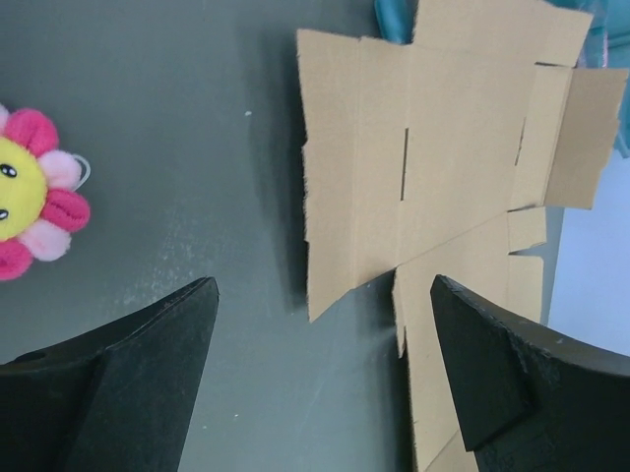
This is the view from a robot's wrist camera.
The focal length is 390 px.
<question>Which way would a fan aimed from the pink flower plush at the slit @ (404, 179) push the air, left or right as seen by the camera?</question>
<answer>Right</answer>
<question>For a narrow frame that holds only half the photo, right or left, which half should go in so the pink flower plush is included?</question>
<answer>Left</answer>
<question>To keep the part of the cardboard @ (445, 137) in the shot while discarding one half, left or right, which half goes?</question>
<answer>Left</answer>
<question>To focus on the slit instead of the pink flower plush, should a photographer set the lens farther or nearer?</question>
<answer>Farther</answer>
